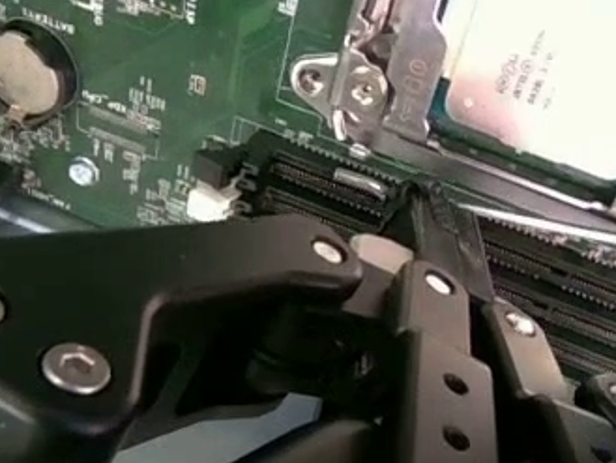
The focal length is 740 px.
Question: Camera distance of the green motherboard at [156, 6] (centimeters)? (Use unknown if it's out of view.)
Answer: 16.6 cm.

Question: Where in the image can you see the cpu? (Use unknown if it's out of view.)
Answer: [607, 14]

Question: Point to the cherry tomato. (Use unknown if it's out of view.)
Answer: unknown

